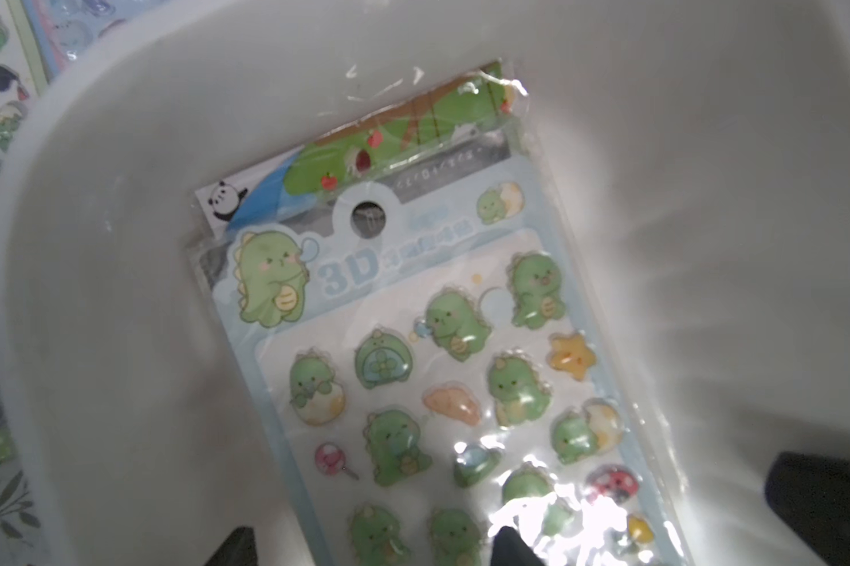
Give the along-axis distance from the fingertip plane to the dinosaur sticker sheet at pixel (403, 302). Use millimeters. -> Estimated 29 mm.
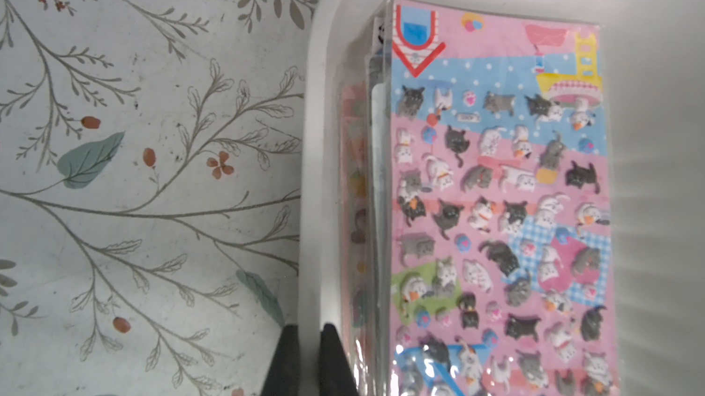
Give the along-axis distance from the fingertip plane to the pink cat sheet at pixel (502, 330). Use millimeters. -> Estimated 14 mm.
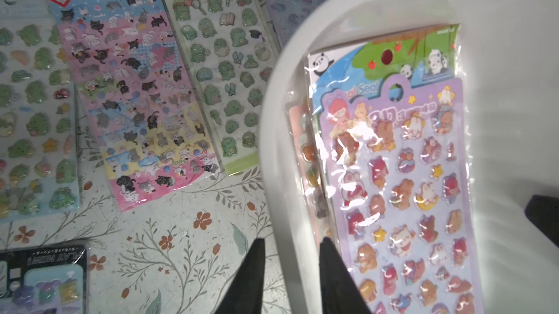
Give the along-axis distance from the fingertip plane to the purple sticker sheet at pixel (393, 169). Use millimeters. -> Estimated 37 mm.
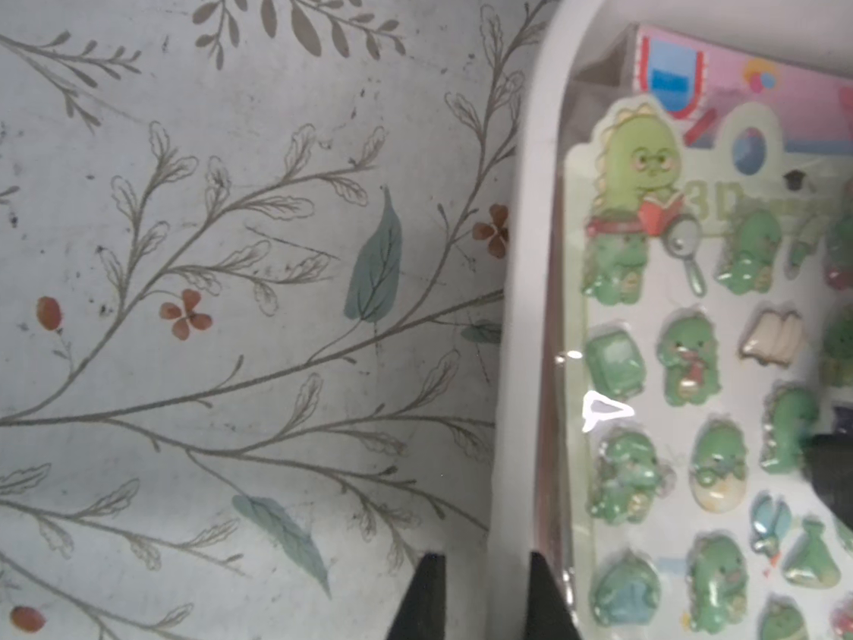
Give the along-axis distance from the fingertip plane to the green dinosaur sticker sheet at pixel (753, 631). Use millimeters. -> Estimated 8 mm.
